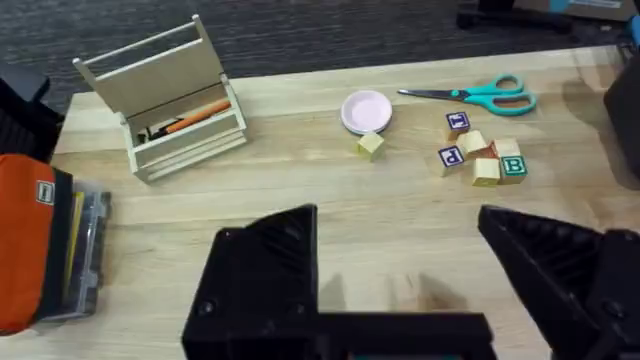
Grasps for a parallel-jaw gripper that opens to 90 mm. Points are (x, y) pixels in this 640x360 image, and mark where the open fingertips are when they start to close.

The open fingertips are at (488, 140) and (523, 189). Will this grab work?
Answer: Yes

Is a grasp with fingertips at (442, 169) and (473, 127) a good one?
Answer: No

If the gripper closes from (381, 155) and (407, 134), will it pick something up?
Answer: No

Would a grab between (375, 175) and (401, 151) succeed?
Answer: No

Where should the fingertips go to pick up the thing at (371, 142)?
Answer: [[359, 135], [382, 166]]

